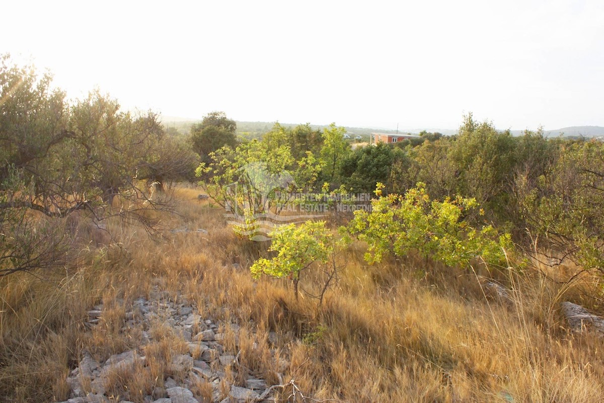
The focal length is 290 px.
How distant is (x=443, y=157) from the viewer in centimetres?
901

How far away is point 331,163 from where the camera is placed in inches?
384

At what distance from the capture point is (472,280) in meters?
4.43

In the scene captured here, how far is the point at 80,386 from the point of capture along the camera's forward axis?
7.32 ft

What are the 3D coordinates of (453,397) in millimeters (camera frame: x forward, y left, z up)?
(2234, -1157, -1496)

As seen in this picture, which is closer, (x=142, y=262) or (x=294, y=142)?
(x=142, y=262)

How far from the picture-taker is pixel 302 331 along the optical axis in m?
3.22

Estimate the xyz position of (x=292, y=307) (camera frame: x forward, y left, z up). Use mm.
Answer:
(3521, 118, -1271)

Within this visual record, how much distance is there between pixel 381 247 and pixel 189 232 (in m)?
4.19

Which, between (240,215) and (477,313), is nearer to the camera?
(477,313)

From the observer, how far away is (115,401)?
6.83 feet

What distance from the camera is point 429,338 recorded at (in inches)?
115

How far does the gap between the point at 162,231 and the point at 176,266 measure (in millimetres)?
2140

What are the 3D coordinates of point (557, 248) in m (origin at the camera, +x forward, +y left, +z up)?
(5.57, -4.87, -0.89)

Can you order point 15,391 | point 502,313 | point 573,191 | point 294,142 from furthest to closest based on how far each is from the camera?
1. point 294,142
2. point 573,191
3. point 502,313
4. point 15,391

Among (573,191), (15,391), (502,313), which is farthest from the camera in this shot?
(573,191)

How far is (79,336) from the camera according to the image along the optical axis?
2.70 meters

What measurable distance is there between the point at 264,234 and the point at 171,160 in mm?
4682

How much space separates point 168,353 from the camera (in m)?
2.55

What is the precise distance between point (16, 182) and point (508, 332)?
5.34 metres

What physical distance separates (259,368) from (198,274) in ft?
6.85

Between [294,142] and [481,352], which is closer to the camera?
[481,352]

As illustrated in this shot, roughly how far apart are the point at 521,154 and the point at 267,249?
24.7ft
